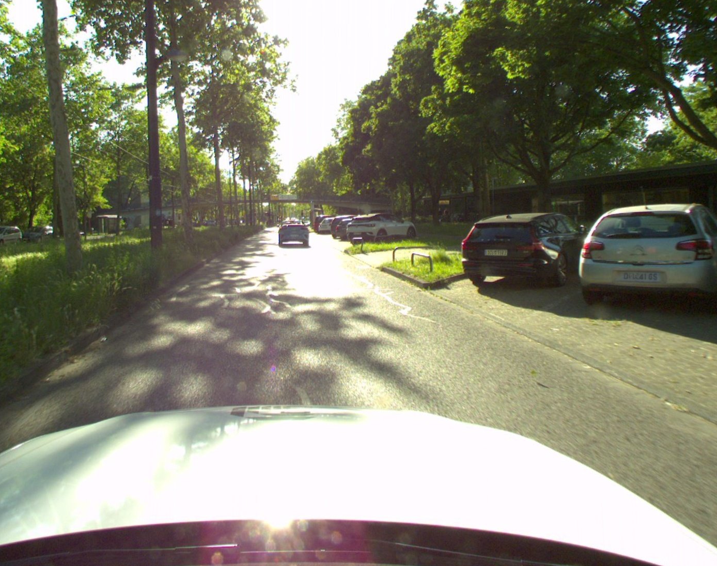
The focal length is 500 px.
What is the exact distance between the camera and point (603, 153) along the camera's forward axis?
77.9m

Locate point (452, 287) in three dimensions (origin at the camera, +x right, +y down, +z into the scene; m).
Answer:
(1.86, 0.05, 11.17)

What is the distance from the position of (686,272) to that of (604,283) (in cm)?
98

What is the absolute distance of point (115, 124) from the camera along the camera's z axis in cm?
4087

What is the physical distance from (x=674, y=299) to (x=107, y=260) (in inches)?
376

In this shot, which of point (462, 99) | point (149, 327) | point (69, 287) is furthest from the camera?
point (462, 99)

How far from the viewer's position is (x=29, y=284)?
6.69 meters

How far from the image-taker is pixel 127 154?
45.5m

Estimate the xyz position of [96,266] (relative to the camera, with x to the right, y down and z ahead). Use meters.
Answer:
(-4.09, -0.22, 7.27)

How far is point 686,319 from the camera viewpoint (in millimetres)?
7667

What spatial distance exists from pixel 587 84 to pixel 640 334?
15997mm

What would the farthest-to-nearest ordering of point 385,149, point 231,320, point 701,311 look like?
1. point 385,149
2. point 701,311
3. point 231,320

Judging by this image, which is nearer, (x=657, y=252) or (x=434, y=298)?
(x=657, y=252)

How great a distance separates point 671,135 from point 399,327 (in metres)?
72.4

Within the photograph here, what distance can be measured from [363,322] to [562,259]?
5203 millimetres

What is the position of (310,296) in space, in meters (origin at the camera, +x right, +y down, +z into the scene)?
(-1.00, 0.26, 9.93)

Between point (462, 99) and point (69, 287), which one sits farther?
point (462, 99)

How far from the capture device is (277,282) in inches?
471

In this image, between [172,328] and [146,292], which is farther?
[146,292]

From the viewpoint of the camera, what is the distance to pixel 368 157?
1529 inches

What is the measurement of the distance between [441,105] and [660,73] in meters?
11.9

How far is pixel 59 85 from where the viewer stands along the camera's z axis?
23.5 feet

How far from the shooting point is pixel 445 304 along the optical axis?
9.21 meters
